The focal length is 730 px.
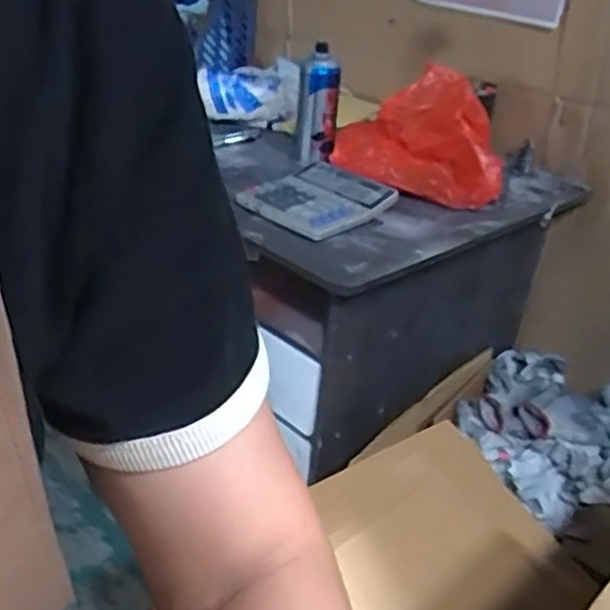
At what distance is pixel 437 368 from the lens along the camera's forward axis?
136.3cm

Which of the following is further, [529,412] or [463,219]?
[529,412]

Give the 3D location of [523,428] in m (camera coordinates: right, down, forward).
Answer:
(0.379, 0.214, 1.271)

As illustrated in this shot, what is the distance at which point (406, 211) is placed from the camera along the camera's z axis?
113.4cm

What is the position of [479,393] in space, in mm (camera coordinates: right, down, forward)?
(337, 171, 1412)

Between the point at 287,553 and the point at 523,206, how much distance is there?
1128mm

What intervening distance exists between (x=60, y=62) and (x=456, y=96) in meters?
1.055

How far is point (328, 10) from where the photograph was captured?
166.5 cm

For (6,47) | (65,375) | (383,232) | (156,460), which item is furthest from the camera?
(383,232)

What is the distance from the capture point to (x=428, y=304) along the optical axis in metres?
1.207

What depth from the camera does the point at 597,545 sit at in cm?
121.1

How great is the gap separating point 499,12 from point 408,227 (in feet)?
1.878

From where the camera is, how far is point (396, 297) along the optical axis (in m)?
1.045

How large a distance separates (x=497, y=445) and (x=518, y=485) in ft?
0.303

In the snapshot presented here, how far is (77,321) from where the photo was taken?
0.217 meters

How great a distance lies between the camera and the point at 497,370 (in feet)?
4.699

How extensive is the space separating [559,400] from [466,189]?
17.27 inches

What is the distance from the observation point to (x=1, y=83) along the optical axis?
0.631 feet

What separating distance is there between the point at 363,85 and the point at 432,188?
0.475 m

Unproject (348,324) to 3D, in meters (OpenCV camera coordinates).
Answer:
(0.060, 0.028, 1.011)

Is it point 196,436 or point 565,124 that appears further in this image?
point 565,124

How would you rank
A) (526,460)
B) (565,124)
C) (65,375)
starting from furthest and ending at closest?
(565,124)
(526,460)
(65,375)

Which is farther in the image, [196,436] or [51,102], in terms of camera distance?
[196,436]
